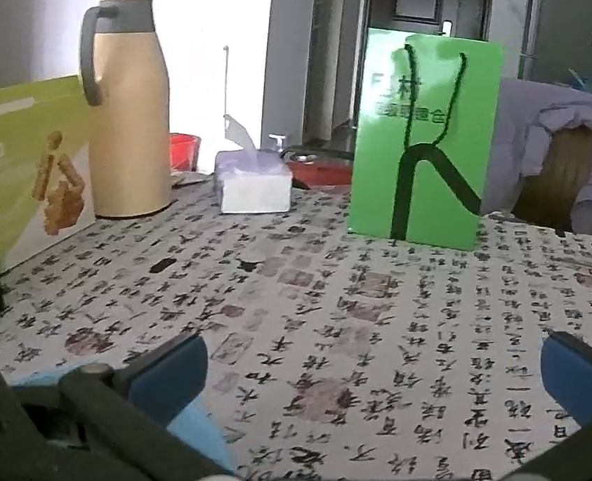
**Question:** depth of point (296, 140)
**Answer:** 378 cm

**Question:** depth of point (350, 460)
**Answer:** 35 cm

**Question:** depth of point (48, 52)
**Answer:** 342 cm

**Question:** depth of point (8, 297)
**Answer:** 51 cm

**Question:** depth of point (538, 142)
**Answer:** 123 cm

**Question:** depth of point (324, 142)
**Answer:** 444 cm

